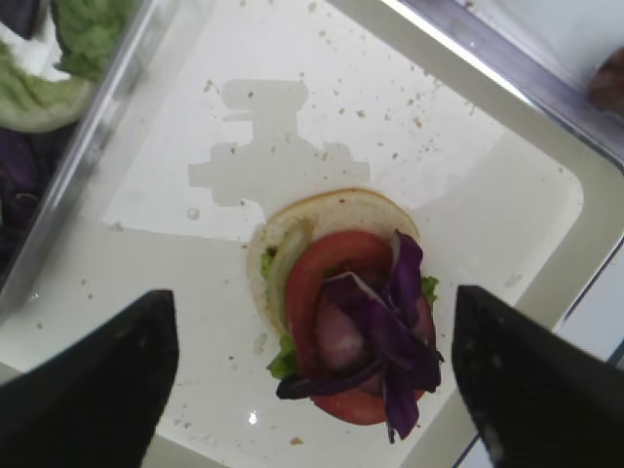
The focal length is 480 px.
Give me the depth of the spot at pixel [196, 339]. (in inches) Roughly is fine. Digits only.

10

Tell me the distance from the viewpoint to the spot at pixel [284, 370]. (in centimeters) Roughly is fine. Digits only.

22

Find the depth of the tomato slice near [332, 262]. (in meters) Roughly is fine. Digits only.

0.22

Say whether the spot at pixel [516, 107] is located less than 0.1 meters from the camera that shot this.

No

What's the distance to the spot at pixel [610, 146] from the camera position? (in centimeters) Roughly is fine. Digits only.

23

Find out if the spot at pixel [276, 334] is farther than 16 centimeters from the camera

Yes

